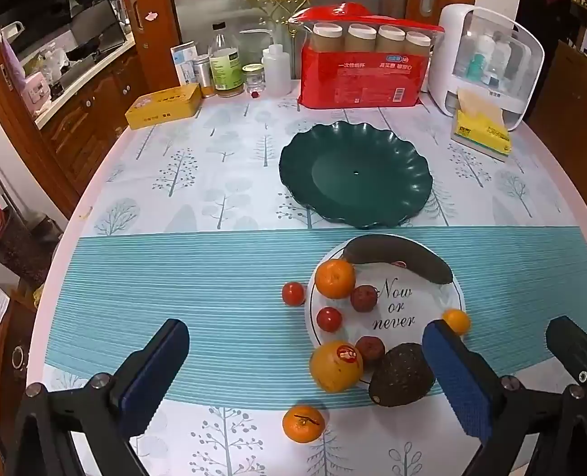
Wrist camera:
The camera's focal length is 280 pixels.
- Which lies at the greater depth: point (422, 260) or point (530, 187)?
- Point (530, 187).
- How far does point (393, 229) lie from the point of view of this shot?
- 37.3 centimetres.
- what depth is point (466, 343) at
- 27.3 centimetres.
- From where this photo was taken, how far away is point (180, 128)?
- 55.5 centimetres.
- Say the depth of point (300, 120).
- 54.0 centimetres.
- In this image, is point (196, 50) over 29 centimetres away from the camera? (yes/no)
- Yes.
